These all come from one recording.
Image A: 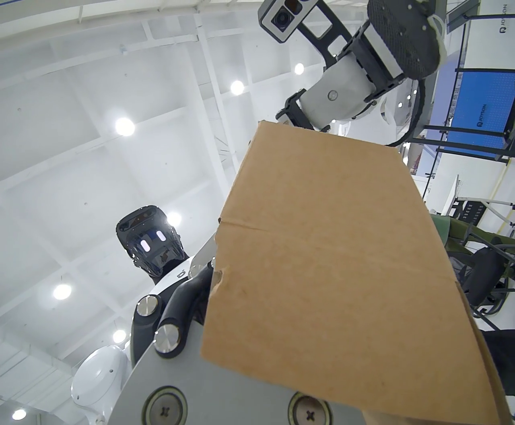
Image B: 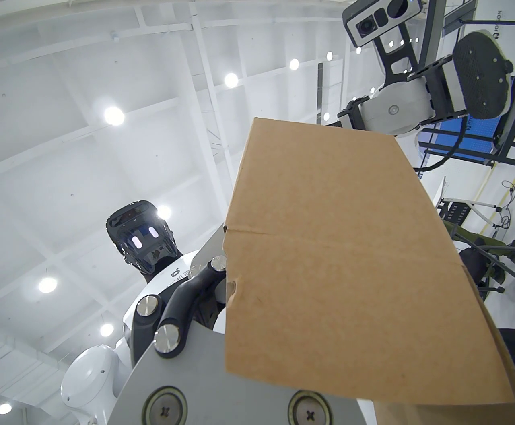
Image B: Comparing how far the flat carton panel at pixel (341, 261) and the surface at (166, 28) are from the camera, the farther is the surface at (166, 28).
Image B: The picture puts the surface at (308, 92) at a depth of 4.0 m.
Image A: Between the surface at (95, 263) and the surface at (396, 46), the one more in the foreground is the surface at (396, 46).
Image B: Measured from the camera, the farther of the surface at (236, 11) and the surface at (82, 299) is the surface at (82, 299).
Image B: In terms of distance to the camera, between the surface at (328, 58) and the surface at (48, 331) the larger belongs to the surface at (328, 58).
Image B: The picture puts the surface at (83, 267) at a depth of 3.2 m.
